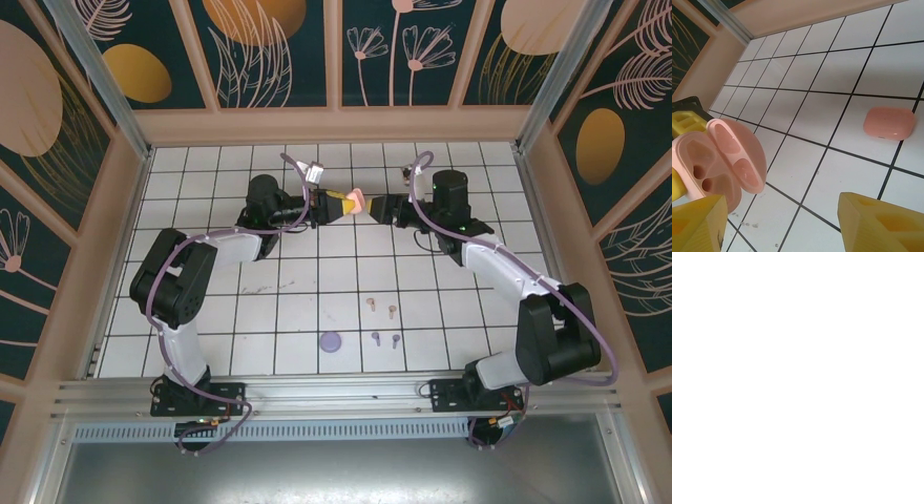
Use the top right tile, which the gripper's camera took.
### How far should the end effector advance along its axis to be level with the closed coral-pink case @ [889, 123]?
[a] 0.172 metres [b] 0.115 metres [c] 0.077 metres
a

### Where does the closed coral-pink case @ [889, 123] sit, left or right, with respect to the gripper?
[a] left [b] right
b

